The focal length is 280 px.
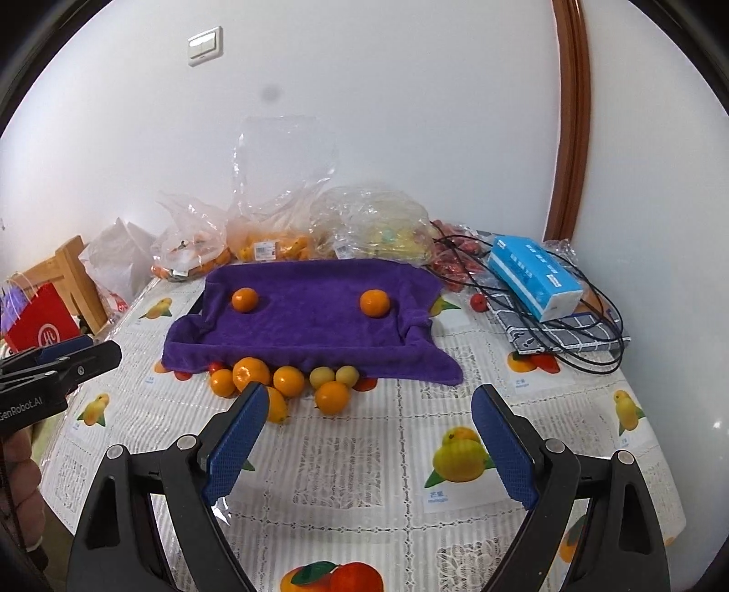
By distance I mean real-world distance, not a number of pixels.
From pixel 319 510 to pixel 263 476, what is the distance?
64 millimetres

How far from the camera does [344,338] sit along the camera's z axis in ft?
1.172

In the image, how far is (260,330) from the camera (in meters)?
0.375

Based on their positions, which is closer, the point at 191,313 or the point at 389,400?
the point at 389,400

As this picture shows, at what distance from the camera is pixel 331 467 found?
0.230 metres

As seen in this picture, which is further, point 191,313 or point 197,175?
point 197,175

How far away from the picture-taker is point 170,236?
43.7 cm

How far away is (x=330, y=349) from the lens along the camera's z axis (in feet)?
0.984

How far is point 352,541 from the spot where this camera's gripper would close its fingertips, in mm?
160

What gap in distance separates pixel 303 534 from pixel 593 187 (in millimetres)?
736

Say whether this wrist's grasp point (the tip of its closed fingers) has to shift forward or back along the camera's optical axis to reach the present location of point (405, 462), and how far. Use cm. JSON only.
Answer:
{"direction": "forward", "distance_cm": 10.4}

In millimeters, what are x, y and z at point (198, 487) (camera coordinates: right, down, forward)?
(-44, 45, 51)

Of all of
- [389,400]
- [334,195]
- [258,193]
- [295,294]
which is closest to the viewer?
[389,400]

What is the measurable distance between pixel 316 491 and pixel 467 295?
35.4 cm

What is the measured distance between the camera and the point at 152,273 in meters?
0.517

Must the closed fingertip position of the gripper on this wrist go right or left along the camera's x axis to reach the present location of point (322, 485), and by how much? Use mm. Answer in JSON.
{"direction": "left", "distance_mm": 43}

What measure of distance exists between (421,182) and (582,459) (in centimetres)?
58.6

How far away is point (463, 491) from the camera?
0.663 feet

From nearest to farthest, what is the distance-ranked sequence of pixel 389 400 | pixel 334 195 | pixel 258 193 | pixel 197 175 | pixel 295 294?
pixel 389 400
pixel 258 193
pixel 334 195
pixel 295 294
pixel 197 175

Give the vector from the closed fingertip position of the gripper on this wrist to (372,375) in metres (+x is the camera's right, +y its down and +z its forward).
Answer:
(0.003, 0.038, 0.184)

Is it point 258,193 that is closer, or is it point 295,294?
point 258,193

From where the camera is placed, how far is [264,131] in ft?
1.158

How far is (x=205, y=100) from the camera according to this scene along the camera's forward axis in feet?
1.331

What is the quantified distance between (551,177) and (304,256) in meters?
0.588

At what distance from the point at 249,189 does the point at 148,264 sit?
48.1 centimetres

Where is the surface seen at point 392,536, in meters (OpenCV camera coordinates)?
(0.019, 0.186, 0.175)

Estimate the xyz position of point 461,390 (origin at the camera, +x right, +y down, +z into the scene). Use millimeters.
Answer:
(103, 90, 296)
